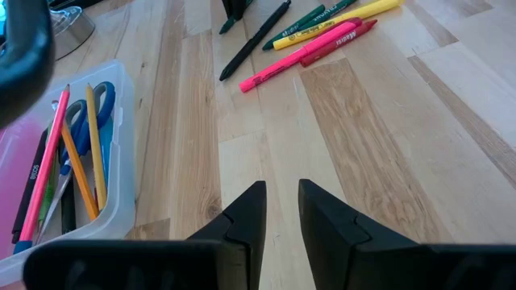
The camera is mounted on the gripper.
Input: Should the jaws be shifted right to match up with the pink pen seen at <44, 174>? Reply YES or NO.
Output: NO
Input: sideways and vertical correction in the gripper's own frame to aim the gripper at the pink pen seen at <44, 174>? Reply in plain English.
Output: The in-plane displacement from the gripper axis to the pink pen seen at <44, 174> amounts to 21.0 centimeters to the left and 5.0 centimeters down.
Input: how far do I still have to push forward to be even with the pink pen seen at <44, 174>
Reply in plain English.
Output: Moving straight along its axis, the tool tip reaches the level of the pink pen seen at <44, 174> after 11.9 centimeters.
